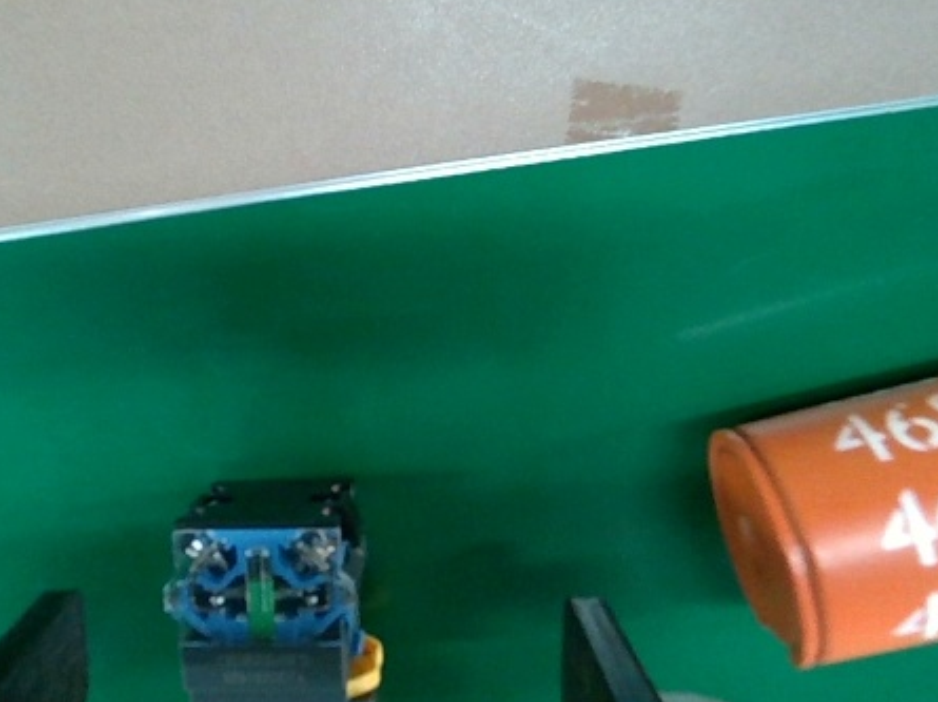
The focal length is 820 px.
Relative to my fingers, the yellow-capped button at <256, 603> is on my left.
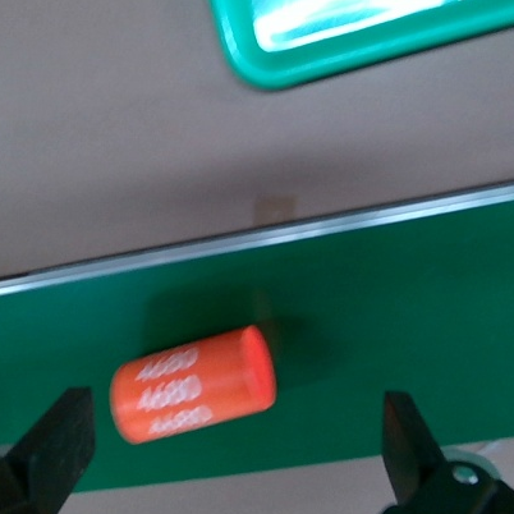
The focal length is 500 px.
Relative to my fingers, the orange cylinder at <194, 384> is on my left.
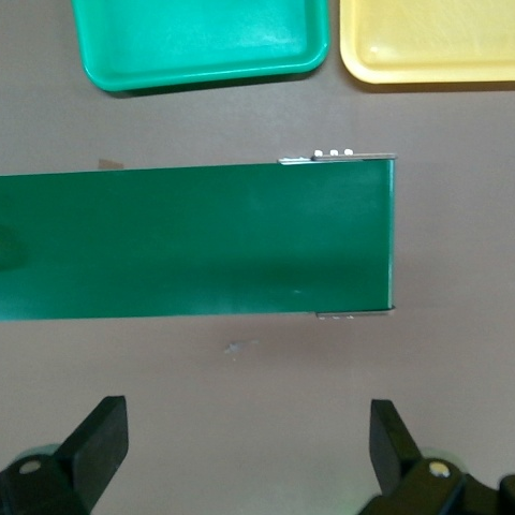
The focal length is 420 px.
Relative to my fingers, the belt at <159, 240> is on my left.
